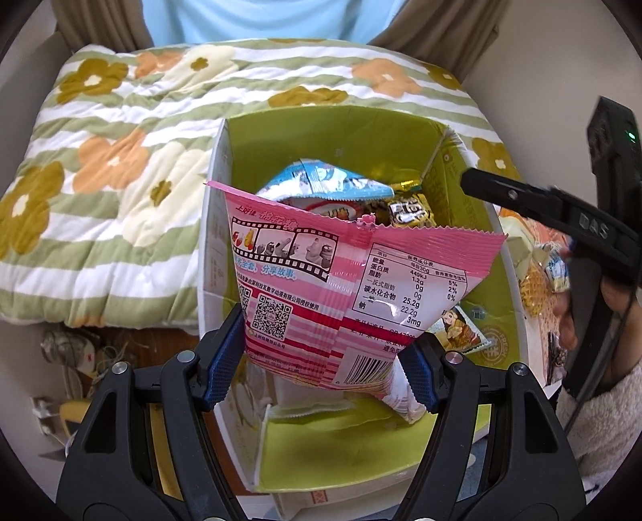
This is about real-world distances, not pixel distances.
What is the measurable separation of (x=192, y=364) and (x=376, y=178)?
294 millimetres

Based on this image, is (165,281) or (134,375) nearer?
(134,375)

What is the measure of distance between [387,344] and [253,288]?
0.055 metres

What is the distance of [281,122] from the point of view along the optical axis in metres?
0.213

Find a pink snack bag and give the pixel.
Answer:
(353, 288)

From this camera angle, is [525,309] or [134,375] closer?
[134,375]

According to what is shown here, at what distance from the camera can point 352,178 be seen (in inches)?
8.21

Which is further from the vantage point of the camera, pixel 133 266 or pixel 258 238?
pixel 133 266

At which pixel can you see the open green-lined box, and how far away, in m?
(459, 200), 0.243 m

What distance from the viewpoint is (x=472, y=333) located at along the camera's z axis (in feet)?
0.650

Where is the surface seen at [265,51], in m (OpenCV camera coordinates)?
(-0.210, -0.734, 0.705)

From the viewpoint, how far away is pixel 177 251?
0.418m

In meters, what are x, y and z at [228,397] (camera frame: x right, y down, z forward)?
(-0.061, 0.100, 0.132)

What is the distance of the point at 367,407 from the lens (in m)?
0.207

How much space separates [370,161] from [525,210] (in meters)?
0.205

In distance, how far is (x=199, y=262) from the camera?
14.5 cm

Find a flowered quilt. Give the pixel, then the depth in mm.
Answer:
[120, 160], 470 mm

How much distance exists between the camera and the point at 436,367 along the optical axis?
0.232ft

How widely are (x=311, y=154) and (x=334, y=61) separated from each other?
2.558ft

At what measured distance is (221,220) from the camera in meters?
0.181
